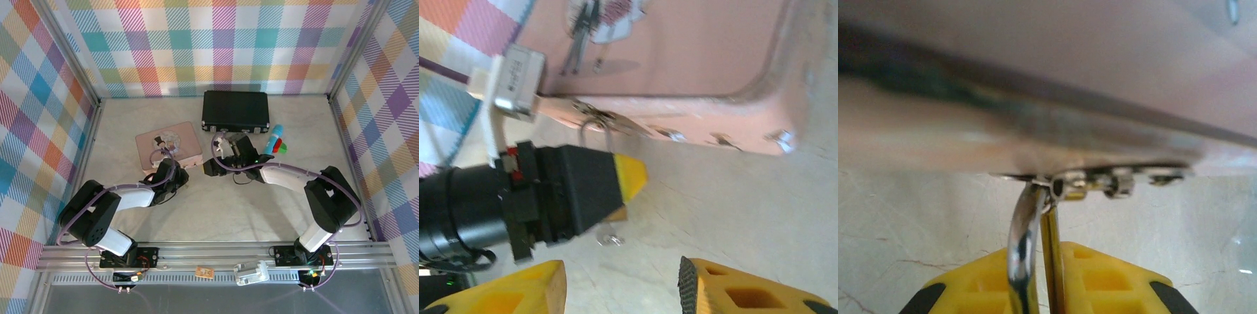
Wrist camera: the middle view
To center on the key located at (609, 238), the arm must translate left.
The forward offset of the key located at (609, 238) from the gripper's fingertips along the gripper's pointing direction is 0.128 m.
